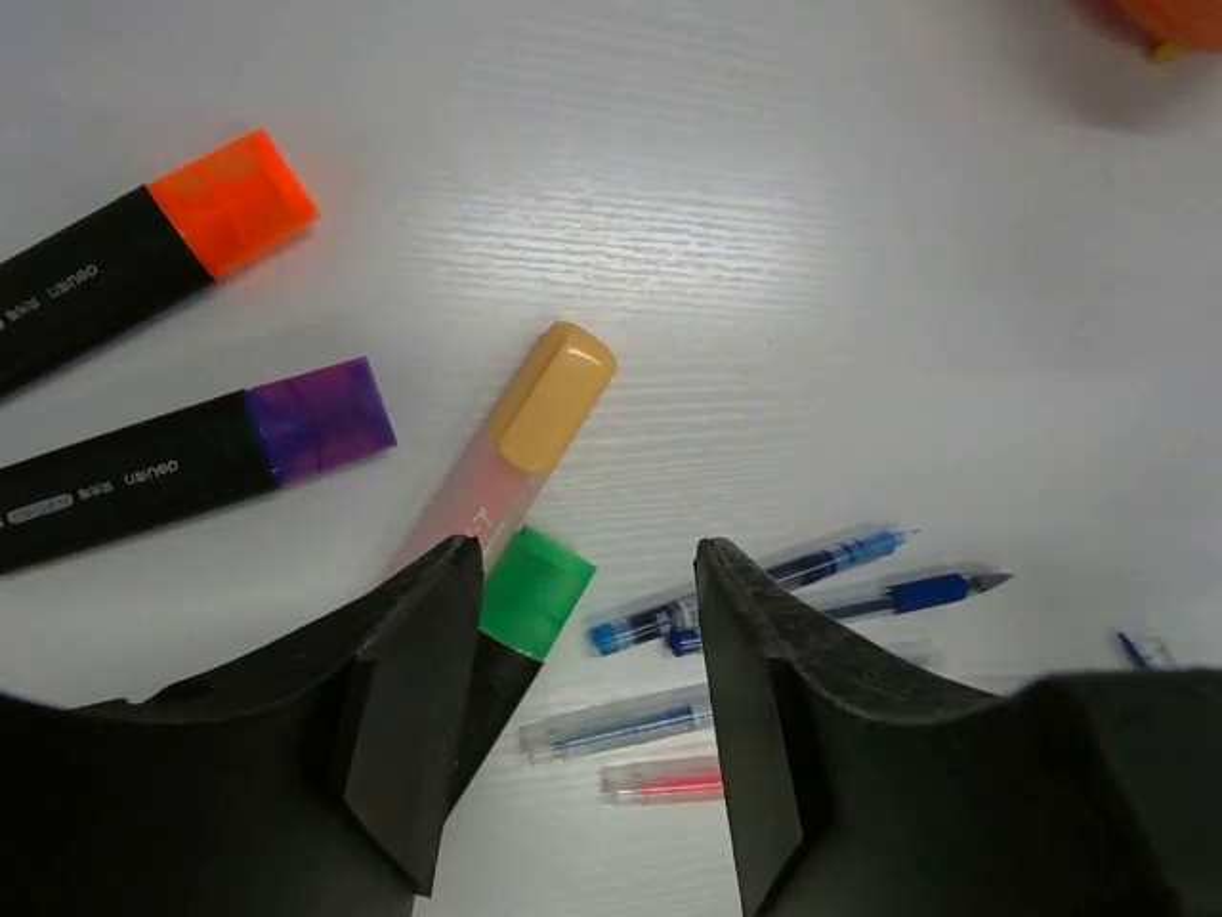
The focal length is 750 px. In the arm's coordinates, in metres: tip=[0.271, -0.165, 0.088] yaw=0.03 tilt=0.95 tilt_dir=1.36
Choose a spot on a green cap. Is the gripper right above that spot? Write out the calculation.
Green cap: at (537, 583)
Where the gripper would land: (523, 532)
Error right in the picture ≈ 0.003 m
Error up in the picture ≈ -0.014 m
Picture right, in the arm's axes = (cos(yaw), sin(yaw)) = (cos(0.03), sin(0.03)) = (1.000, 0.030)
Picture up, in the arm's axes = (-sin(yaw), cos(yaw)) = (-0.030, 1.000)
Move = error right × picture right + error up × picture up = 0.003 × (1.000, 0.030) + (-0.014) × (-0.030, 1.000) = (0.003, -0.014) m
Goal = tip + move = (0.271, -0.165) + (0.003, -0.014) = (0.274, -0.179) m
Length of the move = √(0.003² + (-0.014)²) = 0.014 m
Lined up (within 0.02 m)? 0.014 < 0.02, so yes
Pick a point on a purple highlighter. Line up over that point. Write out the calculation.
Purple highlighter: at (167, 469)
Where the gripper would land: (523, 532)
Error right in the picture ≈ -0.089 m
Error up in the picture ≈ 0.019 m
Picture right, in the arm's axes = (cos(yaw), sin(yaw)) = (cos(0.03), sin(0.03)) = (1.000, 0.030)
Picture up, in the arm's axes = (-sin(yaw), cos(yaw)) = (-0.030, 1.000)
Move = error right × picture right + error up × picture up = -0.089 × (1.000, 0.030) + 0.019 × (-0.030, 1.000) = (-0.090, 0.016) m
Goal = tip + move = (0.271, -0.165) + (-0.090, 0.016) = (0.181, -0.149) m
Length of the move = √((-0.090)² + 0.016²) = 0.091 m
Lined up to begin with (within 0.02 m)? 0.091 ≥ 0.02, so no
